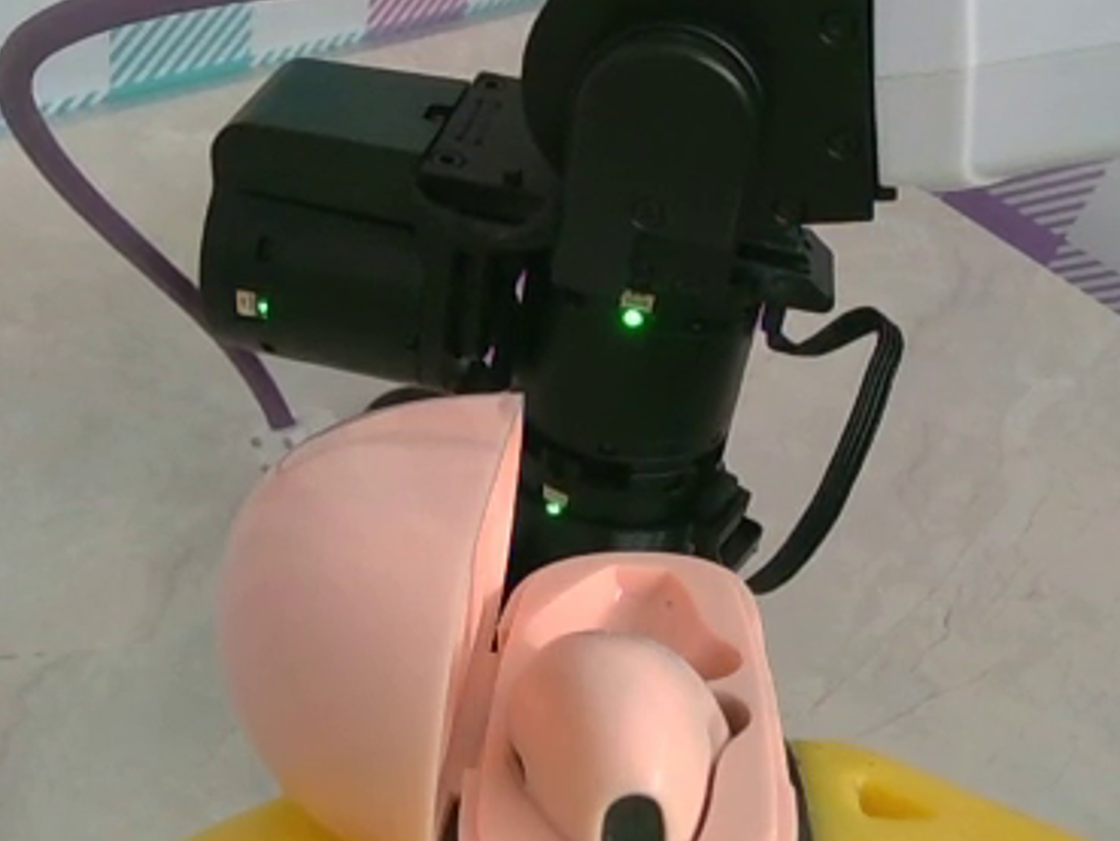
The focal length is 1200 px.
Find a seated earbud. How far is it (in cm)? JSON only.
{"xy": [620, 733], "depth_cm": 6.5}
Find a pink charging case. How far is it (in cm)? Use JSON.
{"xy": [383, 693], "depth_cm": 6.2}
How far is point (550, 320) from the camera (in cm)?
27.0
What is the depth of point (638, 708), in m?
0.07
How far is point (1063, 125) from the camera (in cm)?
21.6
